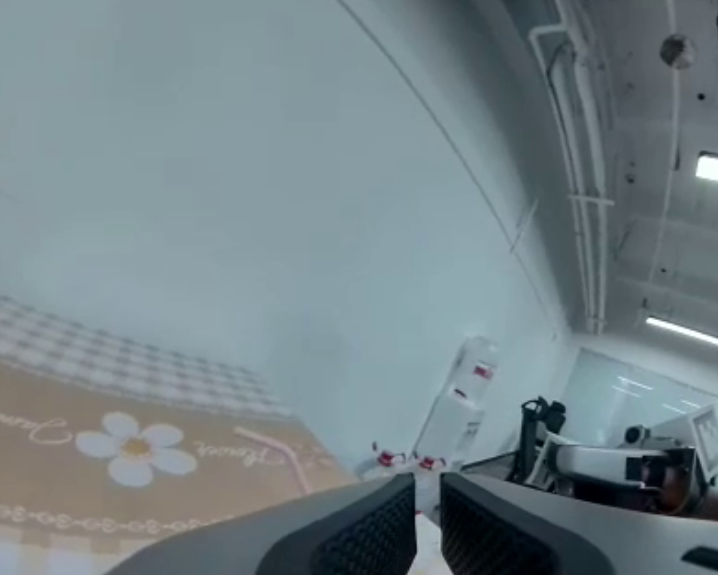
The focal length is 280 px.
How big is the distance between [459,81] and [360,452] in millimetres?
2055

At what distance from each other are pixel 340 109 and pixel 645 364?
5287 mm

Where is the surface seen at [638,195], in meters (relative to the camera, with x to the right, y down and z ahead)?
(2.908, -1.176, 2.057)

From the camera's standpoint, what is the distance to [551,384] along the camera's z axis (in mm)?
3574

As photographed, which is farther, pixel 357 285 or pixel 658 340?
pixel 658 340

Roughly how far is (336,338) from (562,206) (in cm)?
266.4

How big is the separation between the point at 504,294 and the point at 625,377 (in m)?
3.563

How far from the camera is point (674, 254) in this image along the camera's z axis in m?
2.183

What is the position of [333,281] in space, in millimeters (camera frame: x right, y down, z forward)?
(-100, -22, 1103)

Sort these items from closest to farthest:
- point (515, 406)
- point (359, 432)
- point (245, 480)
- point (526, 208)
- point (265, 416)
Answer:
1. point (245, 480)
2. point (265, 416)
3. point (359, 432)
4. point (526, 208)
5. point (515, 406)

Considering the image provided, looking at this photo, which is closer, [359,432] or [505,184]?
[359,432]

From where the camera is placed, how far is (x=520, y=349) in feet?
7.881

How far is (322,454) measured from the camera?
0.532 m

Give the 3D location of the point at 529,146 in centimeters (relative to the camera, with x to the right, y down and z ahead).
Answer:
(121.9, -113.5, 178.0)

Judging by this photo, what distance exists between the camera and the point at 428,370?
5.126ft

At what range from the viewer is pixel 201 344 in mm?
840

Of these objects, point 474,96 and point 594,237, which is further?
point 594,237

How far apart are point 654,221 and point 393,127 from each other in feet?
10.972

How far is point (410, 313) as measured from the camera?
138.7 cm

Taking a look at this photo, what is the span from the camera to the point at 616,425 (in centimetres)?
282.8

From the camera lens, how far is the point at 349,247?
44.01 inches

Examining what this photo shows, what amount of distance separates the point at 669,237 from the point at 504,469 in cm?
367.7

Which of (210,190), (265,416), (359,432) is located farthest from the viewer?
(359,432)
